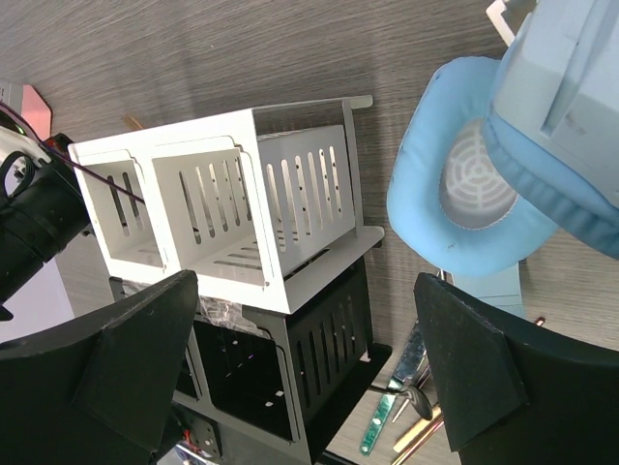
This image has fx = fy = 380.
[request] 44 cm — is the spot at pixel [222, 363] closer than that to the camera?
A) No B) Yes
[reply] B)
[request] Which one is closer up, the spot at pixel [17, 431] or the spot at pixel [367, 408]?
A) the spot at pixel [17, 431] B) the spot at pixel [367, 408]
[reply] A)
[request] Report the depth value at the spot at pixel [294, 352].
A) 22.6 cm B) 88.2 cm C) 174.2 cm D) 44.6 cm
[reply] A)
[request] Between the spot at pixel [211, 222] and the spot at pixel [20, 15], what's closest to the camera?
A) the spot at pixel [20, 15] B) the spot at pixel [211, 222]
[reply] B)
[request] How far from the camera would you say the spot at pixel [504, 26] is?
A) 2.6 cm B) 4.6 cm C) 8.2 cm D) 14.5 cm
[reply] D)
